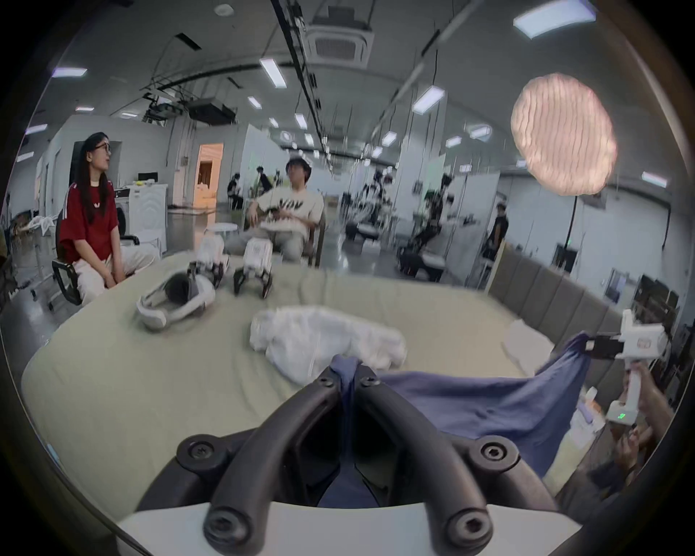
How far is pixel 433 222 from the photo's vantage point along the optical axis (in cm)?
265.5

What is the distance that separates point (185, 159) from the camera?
4.652 meters

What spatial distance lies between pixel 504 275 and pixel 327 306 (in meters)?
1.136

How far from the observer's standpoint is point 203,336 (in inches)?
17.24

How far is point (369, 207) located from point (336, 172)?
11.418 ft

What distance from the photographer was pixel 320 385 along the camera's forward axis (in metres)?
0.083

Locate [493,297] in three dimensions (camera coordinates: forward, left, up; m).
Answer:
(1.146, -0.973, -0.127)

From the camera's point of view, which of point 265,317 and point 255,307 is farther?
point 255,307

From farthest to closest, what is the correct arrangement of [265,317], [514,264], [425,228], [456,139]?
[456,139]
[425,228]
[514,264]
[265,317]

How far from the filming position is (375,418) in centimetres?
6.8

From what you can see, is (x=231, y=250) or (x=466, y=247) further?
(x=466, y=247)

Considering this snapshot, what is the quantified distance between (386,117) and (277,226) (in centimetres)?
666.8

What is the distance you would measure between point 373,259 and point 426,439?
330.5 centimetres

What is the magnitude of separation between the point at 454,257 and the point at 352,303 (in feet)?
10.287

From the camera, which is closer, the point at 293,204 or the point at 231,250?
the point at 231,250

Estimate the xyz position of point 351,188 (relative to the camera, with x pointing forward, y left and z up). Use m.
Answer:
(6.707, -0.112, 3.146)

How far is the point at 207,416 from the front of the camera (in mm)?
259

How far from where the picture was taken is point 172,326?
42.5 cm

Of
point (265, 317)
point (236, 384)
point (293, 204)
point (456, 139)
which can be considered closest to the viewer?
point (236, 384)

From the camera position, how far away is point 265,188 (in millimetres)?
5937

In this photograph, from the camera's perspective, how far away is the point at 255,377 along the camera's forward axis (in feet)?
1.244

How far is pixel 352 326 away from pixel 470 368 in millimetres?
399

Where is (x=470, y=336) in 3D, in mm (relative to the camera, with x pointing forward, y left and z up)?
(693, -479, -227)
